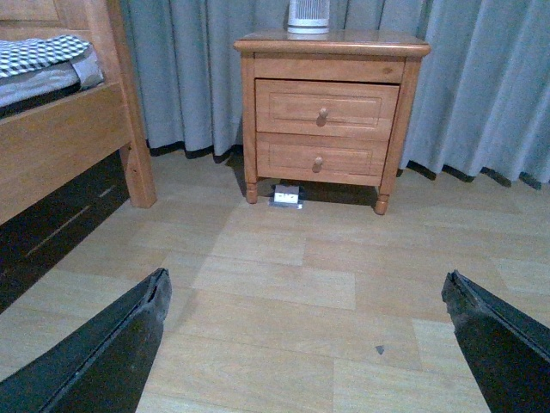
How far is the surface at (189,95) from me, looking through this camera? In mm, please.
about 1240 millimeters
How far is the surface at (69,57) from where the picture was taken? In mm, please.
about 748 millimeters
What depth would a depth sensor at the camera report for the surface at (241,293)? In mm, please.
about 800 millimeters
